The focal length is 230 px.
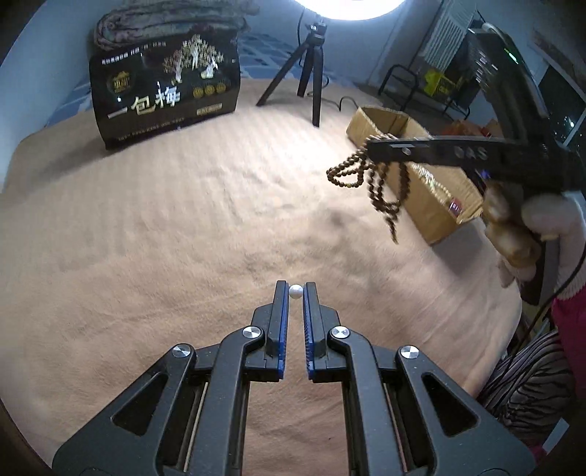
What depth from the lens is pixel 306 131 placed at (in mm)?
370

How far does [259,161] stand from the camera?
0.296m

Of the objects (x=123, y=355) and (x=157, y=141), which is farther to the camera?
(x=157, y=141)

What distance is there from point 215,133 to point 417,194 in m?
0.315

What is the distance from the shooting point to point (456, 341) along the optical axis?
0.217 meters

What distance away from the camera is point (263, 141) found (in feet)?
1.063

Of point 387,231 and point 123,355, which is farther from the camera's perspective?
point 387,231

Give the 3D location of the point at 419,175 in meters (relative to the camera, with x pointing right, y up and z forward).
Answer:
(0.173, 0.076, 0.269)

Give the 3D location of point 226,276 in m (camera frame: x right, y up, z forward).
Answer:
(-0.062, -0.042, 0.201)

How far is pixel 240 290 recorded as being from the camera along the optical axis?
19.6 cm

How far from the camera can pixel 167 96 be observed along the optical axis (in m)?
0.248

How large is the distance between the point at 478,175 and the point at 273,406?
1.885 m

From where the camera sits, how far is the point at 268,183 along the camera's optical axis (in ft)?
0.907

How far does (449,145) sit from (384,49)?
2330 mm

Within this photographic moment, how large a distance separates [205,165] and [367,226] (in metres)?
0.222

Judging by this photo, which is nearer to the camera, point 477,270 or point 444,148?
point 444,148

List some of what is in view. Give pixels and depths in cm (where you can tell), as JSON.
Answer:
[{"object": "beige blanket", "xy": [183, 227], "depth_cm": 21.5}, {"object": "small white pearl", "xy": [295, 290], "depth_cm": 12.0}, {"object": "cardboard box", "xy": [432, 189]}, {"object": "black tripod", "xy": [311, 66]}, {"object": "black printed bag", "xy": [165, 94], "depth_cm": 24.4}]

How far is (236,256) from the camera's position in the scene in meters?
0.213
